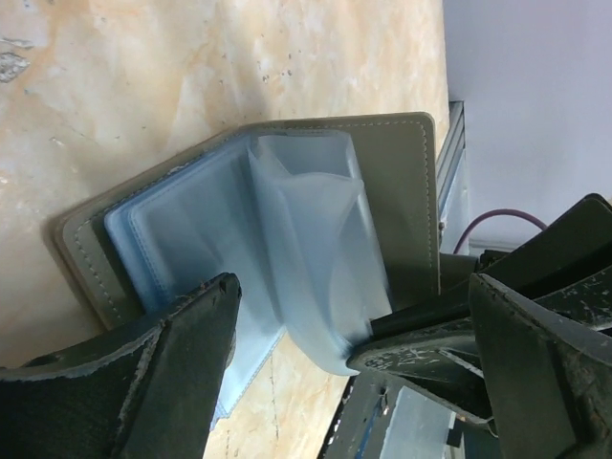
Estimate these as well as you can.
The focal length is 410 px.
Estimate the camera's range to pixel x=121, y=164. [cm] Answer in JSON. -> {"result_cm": 13.0}
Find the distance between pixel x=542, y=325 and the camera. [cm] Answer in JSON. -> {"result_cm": 8.9}
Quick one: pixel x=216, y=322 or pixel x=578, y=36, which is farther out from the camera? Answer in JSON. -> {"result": "pixel x=578, y=36"}
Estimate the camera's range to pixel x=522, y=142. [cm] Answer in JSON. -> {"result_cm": 58.8}
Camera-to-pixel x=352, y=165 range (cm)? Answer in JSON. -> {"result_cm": 13.8}
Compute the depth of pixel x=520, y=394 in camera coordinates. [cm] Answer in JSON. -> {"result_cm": 9.7}
